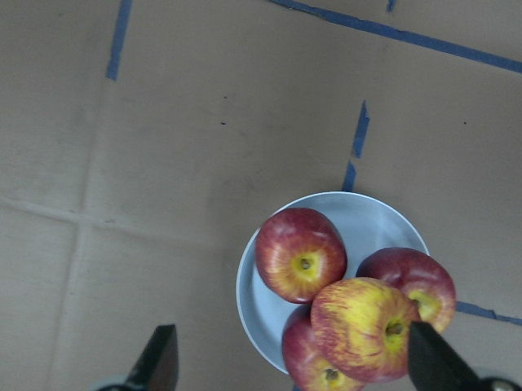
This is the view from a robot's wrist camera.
Operator: What advance is still needed to bring the fingertips level with the plate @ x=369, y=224? Reply in plain English.
Robot: Something like 19.3 centimeters.
Operator: Left or right of the gripper: the apple @ x=302, y=257? Reply in plain English.
Robot: I'm going with right.
Operator: The plate, left of the hand or right of it? Reply in plain English.
Robot: Right.
Operator: How far does the camera sit from the apple @ x=302, y=257? Reply in plain English.
Robot: Maybe 28.8 centimeters.
